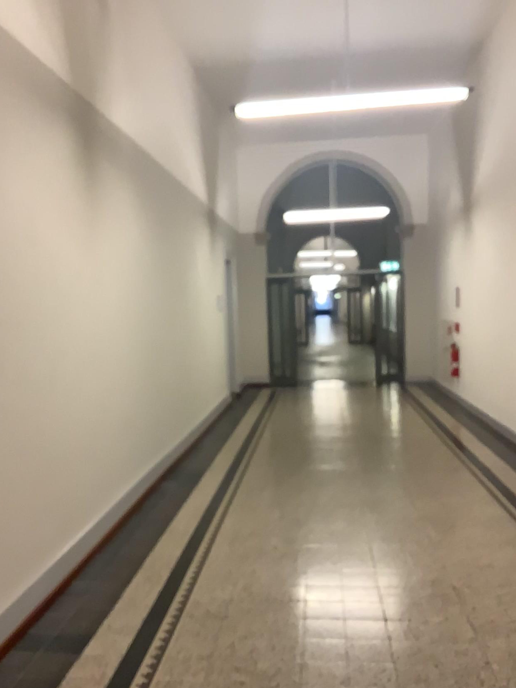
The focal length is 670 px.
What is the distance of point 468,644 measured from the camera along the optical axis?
301 centimetres

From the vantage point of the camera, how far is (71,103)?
4250 millimetres

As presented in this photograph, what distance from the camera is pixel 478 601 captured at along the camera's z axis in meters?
3.44

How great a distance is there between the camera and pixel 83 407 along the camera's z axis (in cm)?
429

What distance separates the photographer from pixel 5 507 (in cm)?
316

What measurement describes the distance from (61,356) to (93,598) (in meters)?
1.36

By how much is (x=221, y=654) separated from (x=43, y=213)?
8.14 ft

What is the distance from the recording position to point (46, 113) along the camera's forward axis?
12.6 ft

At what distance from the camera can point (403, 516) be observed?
477cm

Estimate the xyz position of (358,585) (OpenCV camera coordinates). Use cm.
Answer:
(55, 132, 365)

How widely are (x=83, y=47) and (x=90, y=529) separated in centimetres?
319

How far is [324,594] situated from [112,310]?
2.53 metres

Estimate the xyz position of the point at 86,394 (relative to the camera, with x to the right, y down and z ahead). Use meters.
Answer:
(-1.12, 0.33, 4.36)

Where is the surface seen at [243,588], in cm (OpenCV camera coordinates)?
(-8, 134, 366)

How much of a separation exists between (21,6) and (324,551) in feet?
11.7

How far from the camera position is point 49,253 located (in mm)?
3803

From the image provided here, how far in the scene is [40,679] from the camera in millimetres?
2793
